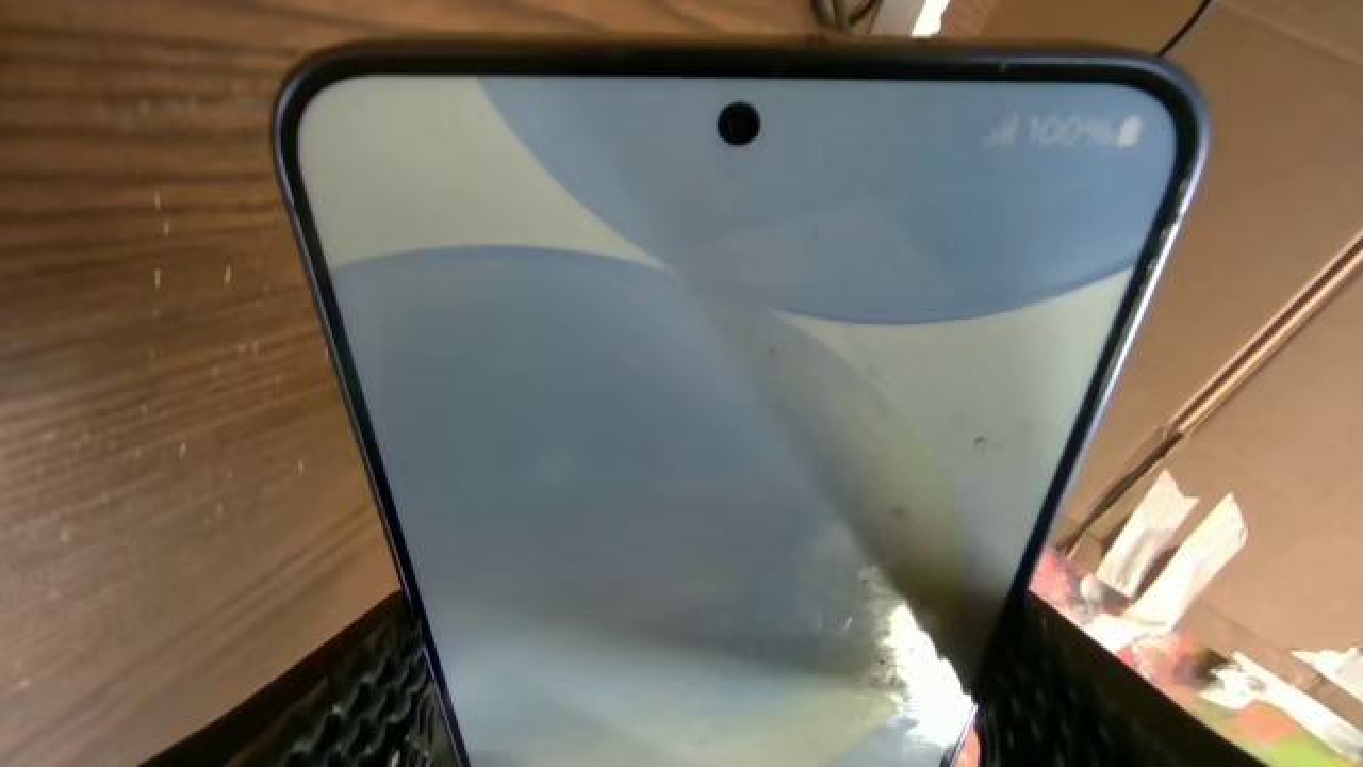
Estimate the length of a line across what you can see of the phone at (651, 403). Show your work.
True size: about 7.6 cm
Edges: (348, 403), (1102, 403)
Size in the image = 1102 - 348 = 754 px
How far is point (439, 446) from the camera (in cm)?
7.2
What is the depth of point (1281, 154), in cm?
69.3
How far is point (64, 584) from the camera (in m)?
0.14
